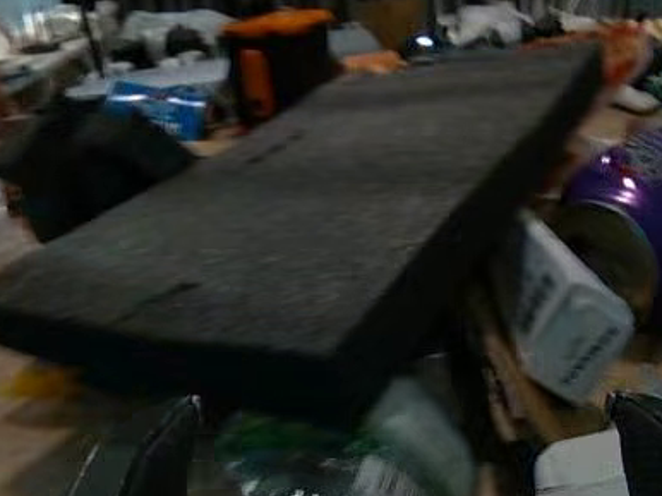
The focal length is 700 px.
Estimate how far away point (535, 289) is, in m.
0.207
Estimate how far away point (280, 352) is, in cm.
15.0
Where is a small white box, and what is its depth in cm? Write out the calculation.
Position in the image: (570, 325)
Endpoints: (517, 344), (590, 270)
Size in the image = sqrt((590 - 517)^2 + (344 - 270)^2) = 104 px
Actual size: about 3.0 cm
Depth = focal length * actual size / size in the image = 700 * 3.0 / 104 = 20.2 cm
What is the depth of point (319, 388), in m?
0.147
